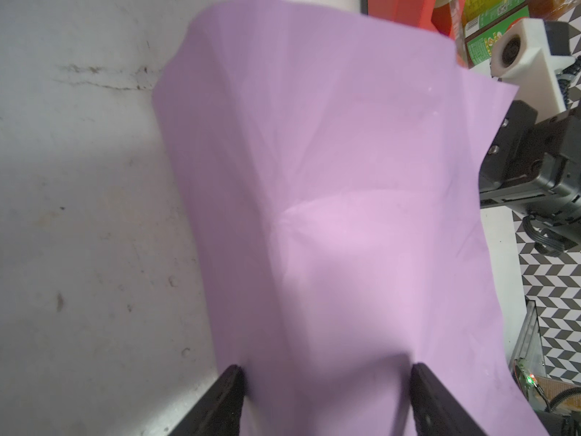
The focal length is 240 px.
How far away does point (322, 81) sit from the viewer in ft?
0.208

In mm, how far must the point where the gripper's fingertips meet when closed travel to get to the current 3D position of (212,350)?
52

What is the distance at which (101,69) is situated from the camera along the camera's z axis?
10.9 cm

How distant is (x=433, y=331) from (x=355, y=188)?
6.7cm

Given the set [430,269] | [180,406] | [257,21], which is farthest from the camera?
[180,406]

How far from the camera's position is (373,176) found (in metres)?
0.069

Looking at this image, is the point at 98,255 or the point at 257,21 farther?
the point at 98,255

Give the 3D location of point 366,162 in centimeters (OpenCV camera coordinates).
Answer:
(2.2, -1.5, 6.9)

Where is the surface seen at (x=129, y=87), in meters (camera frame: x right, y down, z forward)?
(-0.067, -0.051, 0.113)

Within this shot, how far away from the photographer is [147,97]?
117 mm

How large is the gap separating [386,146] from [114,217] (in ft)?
0.347

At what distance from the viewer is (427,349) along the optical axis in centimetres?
8.7

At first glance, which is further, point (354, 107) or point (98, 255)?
point (98, 255)

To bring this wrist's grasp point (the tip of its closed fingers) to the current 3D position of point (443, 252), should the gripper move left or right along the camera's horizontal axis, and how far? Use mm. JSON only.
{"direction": "right", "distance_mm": 54}

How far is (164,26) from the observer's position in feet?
0.408

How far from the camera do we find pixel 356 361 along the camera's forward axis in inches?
2.94

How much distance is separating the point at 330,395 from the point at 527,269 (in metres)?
0.796

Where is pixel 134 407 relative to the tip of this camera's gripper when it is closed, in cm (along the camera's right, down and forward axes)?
(-7.0, 1.5, 0.8)

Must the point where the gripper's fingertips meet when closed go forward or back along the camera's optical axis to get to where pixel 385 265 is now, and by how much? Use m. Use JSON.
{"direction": "back", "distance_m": 0.018}

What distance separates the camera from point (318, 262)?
2.57 inches

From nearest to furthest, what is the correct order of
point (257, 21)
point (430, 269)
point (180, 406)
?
point (257, 21) < point (430, 269) < point (180, 406)

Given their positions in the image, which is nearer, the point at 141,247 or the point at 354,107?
the point at 354,107

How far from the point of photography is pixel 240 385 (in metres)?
0.087

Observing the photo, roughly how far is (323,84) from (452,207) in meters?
0.073

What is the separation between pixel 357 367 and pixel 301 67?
0.083m

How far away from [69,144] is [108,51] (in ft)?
0.132

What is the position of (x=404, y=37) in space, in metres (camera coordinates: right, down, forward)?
(0.036, -0.053, 0.075)
